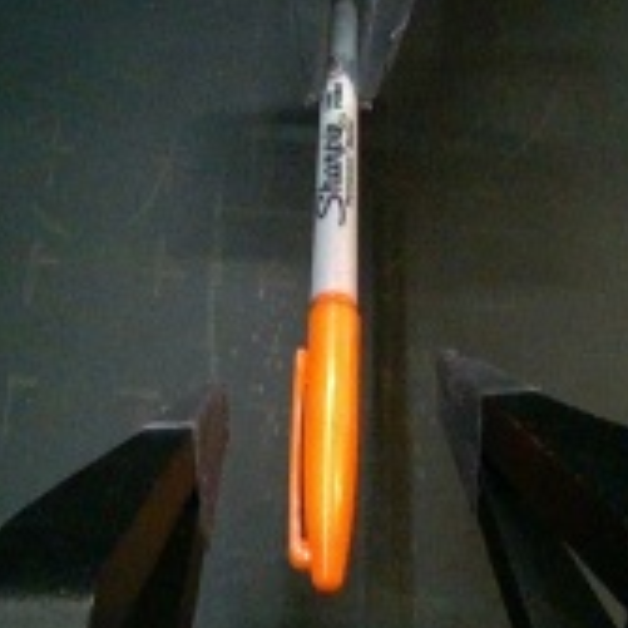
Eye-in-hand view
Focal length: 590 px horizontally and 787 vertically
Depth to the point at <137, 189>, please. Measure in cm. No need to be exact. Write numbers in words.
Twenty-one centimetres

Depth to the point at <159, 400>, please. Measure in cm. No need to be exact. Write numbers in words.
Nineteen centimetres

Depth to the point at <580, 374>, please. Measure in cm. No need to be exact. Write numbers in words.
Nineteen centimetres

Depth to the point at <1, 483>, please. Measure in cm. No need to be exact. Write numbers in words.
Nineteen centimetres

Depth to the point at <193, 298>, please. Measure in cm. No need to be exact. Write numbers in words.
Twenty centimetres

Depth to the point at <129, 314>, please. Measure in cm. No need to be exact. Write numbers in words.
Twenty centimetres

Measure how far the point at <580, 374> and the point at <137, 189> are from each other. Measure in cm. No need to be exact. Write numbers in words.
Sixteen centimetres

